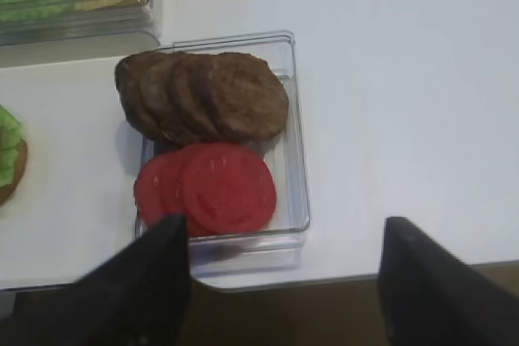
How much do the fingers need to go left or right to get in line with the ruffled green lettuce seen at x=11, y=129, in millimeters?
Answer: Just about 247 mm left.
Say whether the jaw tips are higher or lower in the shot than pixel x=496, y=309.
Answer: The jaw tips are higher in the shot.
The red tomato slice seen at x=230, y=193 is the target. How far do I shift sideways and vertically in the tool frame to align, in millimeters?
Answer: Move the gripper 43 mm left and 104 mm down.
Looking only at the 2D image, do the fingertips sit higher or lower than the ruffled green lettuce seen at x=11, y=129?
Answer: The fingertips are lower in the 2D image.
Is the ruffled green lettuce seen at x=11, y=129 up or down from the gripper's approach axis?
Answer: Go down.
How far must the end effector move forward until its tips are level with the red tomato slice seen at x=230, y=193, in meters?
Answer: Estimated 0.242 m.
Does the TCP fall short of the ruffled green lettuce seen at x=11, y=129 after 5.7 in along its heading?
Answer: yep
